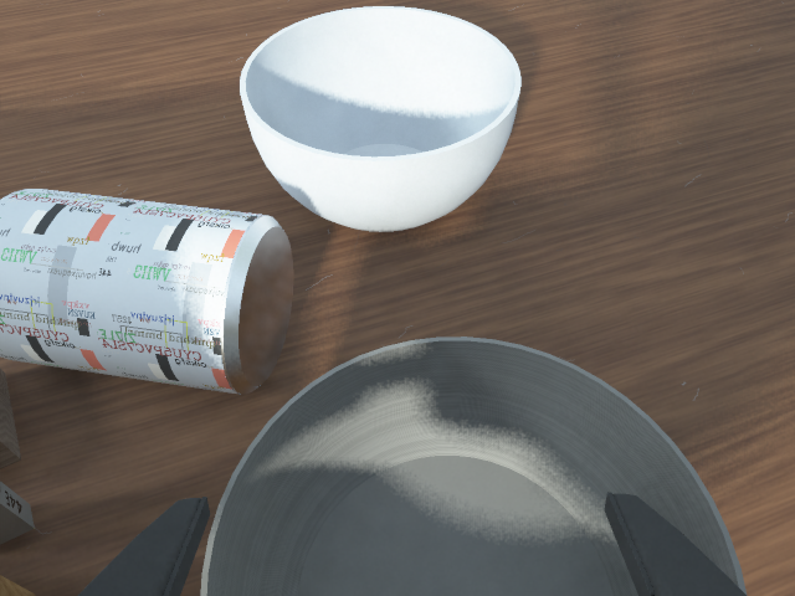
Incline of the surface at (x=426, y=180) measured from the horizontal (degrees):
86
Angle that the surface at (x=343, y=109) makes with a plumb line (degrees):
36
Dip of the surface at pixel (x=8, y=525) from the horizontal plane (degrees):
90
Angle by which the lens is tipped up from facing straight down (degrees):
39
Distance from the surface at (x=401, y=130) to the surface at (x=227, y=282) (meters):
0.192
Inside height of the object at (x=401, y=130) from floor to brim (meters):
0.069
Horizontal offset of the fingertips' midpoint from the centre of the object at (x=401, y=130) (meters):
0.217
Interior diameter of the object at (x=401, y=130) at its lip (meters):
0.129
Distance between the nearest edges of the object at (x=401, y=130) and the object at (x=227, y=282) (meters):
0.024
